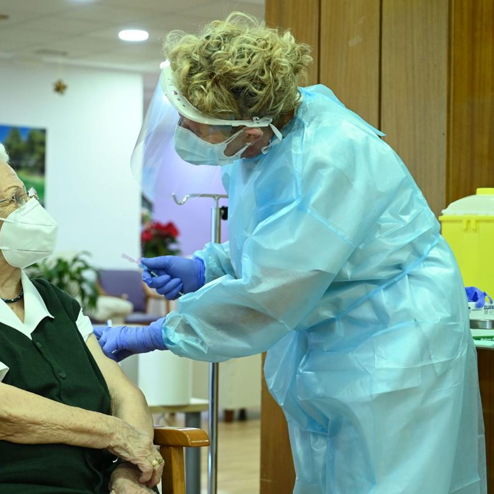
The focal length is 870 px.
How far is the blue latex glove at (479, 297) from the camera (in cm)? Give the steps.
Opposite edges: (467, 286), (492, 304)
Physical size ≈ 7.4 cm
Apparent size = √((492 - 467)² + (304 - 286)²) = 31 px
Depth = focal length × physical size / apparent size = 870 × 7.4 / 31 = 207.7 cm
